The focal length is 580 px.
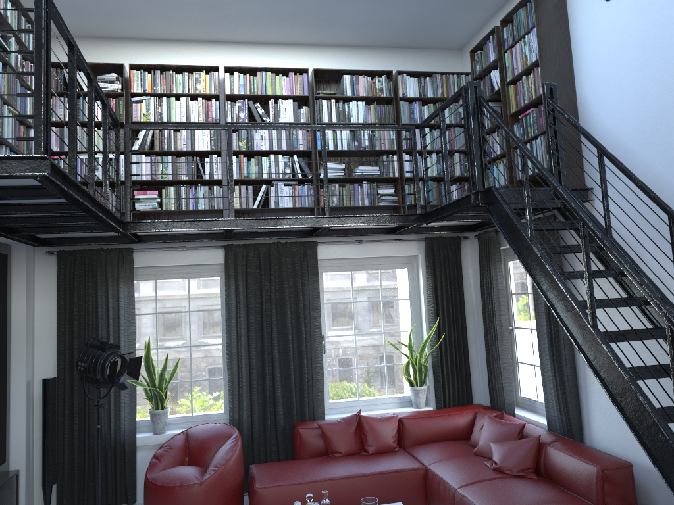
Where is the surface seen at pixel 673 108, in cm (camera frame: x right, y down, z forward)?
(209, -75, 362)

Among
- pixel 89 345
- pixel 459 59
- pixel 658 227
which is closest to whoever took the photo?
pixel 658 227

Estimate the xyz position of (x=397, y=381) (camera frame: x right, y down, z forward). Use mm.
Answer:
(648, 1618, 6205)

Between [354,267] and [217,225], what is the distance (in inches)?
70.8

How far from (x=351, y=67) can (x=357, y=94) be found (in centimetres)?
48

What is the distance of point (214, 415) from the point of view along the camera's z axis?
577 cm

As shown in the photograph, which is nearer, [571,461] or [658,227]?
[658,227]

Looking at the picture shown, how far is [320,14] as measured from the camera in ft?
18.5

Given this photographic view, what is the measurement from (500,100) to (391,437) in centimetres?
331

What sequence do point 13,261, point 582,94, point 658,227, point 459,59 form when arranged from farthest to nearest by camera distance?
1. point 459,59
2. point 13,261
3. point 582,94
4. point 658,227

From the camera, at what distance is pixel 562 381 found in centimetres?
468

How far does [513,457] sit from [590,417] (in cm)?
67

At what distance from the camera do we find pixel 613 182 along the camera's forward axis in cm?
419

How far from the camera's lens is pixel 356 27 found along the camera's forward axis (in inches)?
234

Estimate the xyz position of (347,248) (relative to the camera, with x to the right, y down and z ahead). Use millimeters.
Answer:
(107, 201, 6125)

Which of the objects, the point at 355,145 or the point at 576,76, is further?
the point at 355,145

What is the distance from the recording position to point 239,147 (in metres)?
5.76

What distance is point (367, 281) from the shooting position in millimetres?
6272

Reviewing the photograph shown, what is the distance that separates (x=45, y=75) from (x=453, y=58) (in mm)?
4866

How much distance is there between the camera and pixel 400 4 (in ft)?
18.2

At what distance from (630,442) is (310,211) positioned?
11.4 ft

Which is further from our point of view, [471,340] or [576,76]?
[471,340]

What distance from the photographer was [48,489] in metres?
5.10
